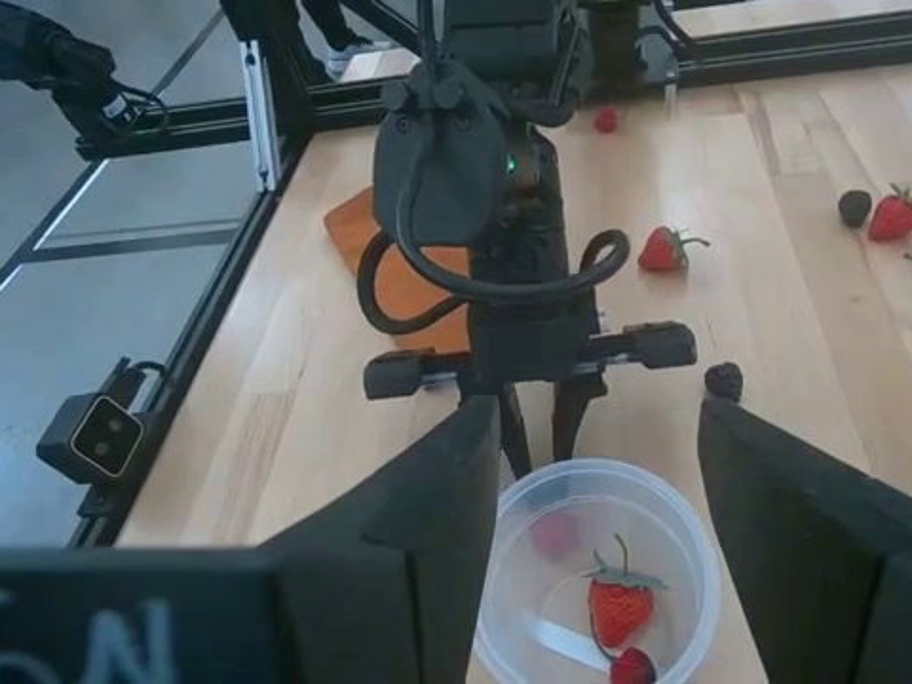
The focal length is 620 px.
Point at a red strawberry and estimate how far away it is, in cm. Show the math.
Pixel: (903, 209)
Endpoints: (902, 236), (905, 188)
Size in pixels = sqrt((905 - 902)**2 + (236 - 188)**2) = 48 px
Physical size ~ 3.5 cm
Depth = focal length * physical size / size in pixels = 620 * 3.5 / 48 = 45.2 cm
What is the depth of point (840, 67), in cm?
63.2
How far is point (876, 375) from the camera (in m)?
0.392
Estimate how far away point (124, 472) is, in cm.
41.1
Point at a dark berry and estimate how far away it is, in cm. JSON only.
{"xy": [855, 200], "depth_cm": 47.5}
